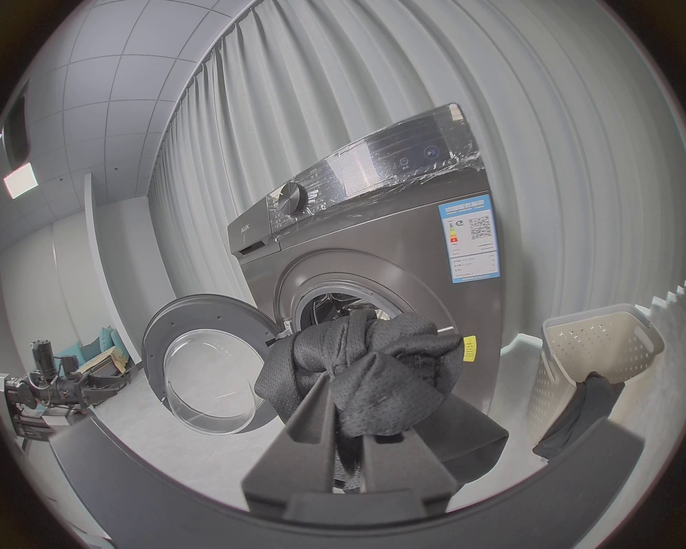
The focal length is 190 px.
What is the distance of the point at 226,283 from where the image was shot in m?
1.558

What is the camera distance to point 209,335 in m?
0.394

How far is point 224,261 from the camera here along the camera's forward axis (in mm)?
1449

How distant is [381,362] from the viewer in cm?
6.3

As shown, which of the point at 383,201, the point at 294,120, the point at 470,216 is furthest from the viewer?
the point at 294,120

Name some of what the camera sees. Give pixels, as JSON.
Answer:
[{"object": "panelled ceiling", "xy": [107, 65]}, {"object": "teal sofa", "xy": [89, 349]}]

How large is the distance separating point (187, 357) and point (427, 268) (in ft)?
1.928

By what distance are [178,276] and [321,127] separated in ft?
10.357

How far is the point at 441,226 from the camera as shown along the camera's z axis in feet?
0.734

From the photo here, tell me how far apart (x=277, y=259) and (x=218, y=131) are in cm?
145.8

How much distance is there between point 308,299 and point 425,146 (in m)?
0.351

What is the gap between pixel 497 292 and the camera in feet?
0.695

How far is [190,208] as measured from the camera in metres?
1.520

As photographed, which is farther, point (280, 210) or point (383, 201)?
point (280, 210)

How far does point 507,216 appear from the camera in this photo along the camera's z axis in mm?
537

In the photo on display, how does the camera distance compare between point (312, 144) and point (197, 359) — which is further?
point (312, 144)

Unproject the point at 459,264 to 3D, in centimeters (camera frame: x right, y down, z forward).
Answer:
(15.8, -1.4, 22.8)

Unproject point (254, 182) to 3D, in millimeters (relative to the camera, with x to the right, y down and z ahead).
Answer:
(-549, -571, 1016)
